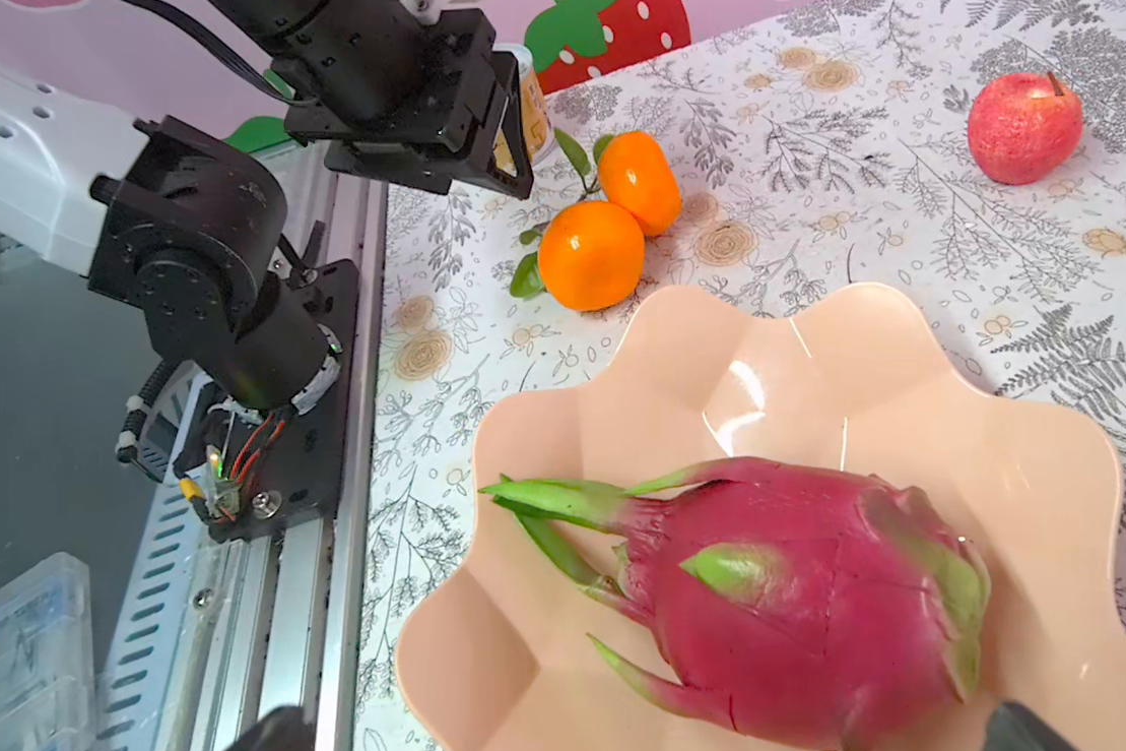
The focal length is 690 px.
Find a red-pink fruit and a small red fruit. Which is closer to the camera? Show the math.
Red-pink fruit: pixel (802, 583), depth ≈ 20.2 cm
Small red fruit: pixel (1025, 122), depth ≈ 37.4 cm
Compare the depths: 20.2 < 37.4
Closer: red-pink fruit
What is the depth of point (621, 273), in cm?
40.2
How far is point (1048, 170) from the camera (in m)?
0.392
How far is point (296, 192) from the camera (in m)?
0.589
